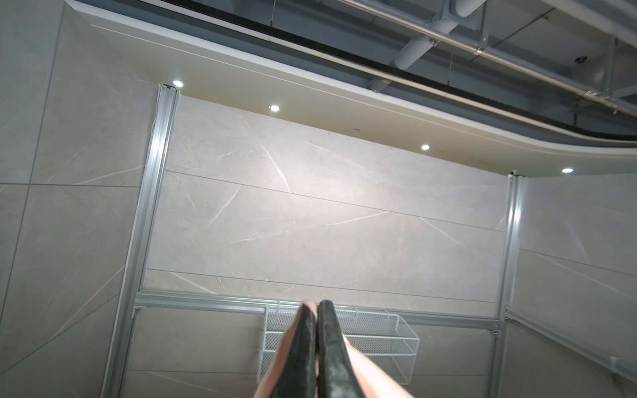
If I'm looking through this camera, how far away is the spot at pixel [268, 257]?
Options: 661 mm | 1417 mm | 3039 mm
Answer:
661 mm
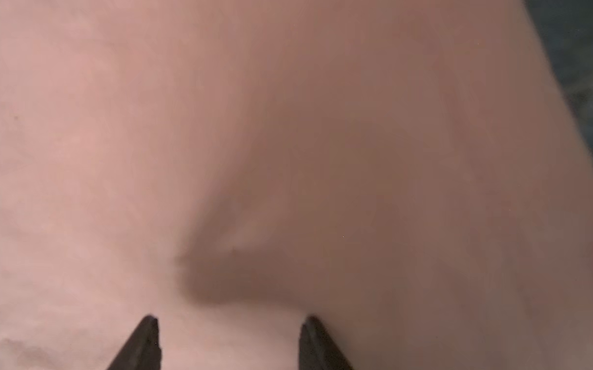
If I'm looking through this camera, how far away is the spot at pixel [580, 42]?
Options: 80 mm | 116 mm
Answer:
80 mm
